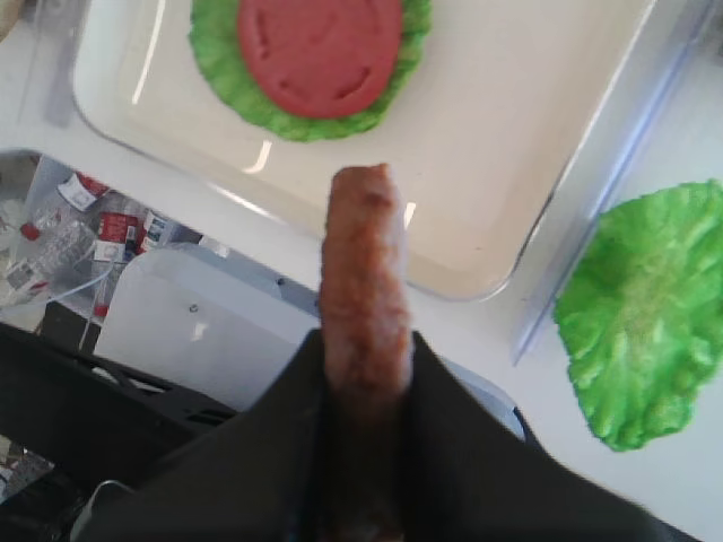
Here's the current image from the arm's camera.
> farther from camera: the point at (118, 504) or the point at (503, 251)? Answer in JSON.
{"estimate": "point at (503, 251)"}
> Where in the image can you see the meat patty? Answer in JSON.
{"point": [364, 281]}
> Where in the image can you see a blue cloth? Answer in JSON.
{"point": null}
